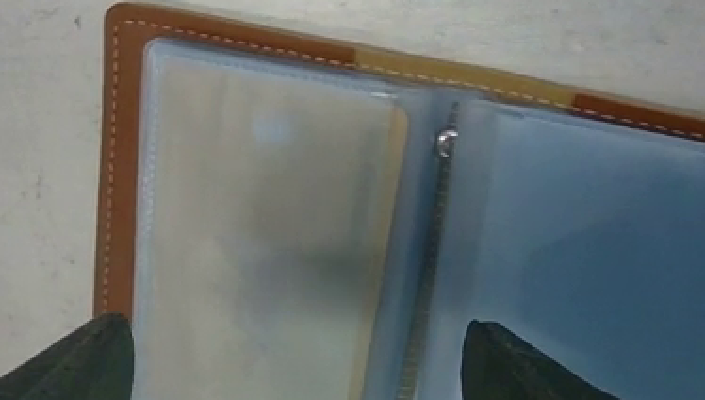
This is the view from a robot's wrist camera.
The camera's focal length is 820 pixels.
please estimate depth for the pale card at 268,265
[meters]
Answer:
0.177 meters
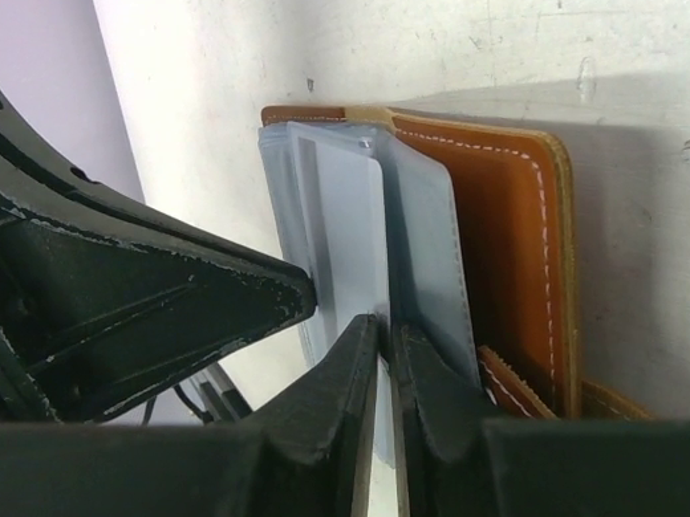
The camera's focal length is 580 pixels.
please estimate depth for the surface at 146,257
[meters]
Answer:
0.168 meters
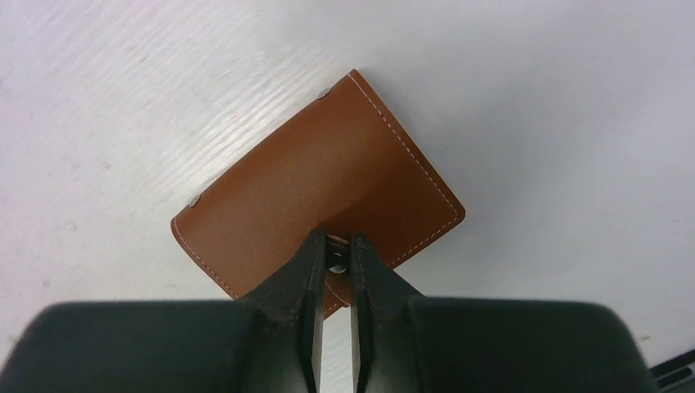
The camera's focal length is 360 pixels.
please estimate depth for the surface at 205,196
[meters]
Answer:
0.149 meters
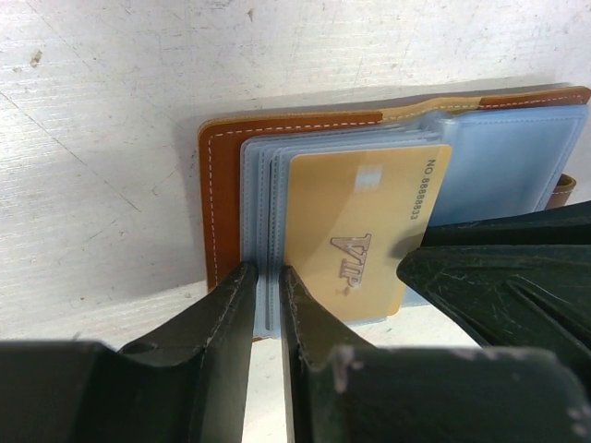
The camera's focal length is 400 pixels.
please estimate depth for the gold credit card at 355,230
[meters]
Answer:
0.144 meters
